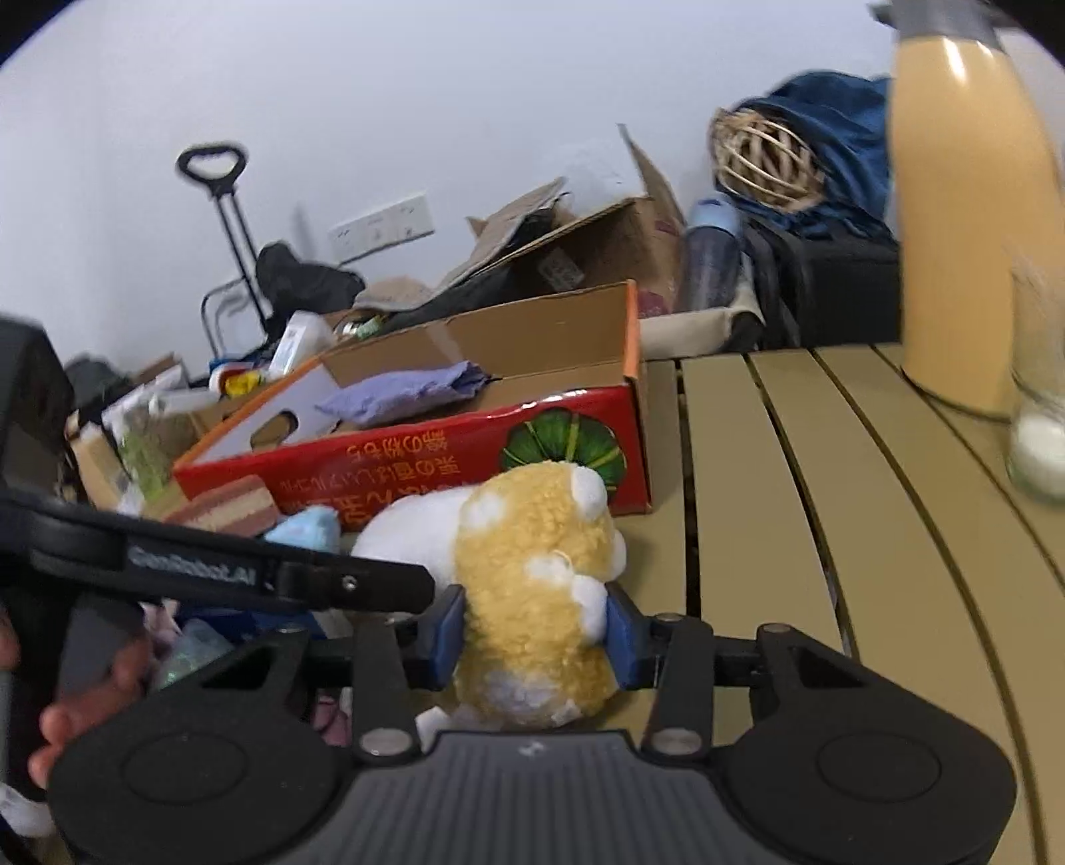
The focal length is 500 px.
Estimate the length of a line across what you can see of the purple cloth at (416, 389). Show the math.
True size ≈ 13.6 cm
Edges: (332, 415), (481, 369)
Size in the image = √((481 - 332)² + (415 - 369)²) = 156 px
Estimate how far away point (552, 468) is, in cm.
15.2
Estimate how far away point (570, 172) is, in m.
0.74
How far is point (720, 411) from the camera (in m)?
0.30
